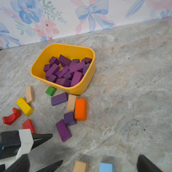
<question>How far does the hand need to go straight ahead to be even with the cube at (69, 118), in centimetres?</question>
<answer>Around 22.5 centimetres.</answer>
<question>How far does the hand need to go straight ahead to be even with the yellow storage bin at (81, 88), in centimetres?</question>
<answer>Around 28.6 centimetres.</answer>
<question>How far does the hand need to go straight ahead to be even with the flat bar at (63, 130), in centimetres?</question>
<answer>Around 21.4 centimetres.</answer>
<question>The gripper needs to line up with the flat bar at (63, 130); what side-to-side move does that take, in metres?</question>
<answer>0.073 metres to the left.</answer>
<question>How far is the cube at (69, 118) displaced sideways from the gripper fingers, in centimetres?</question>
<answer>5.3 centimetres to the left.</answer>
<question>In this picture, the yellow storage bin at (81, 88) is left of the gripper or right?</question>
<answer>Left.</answer>
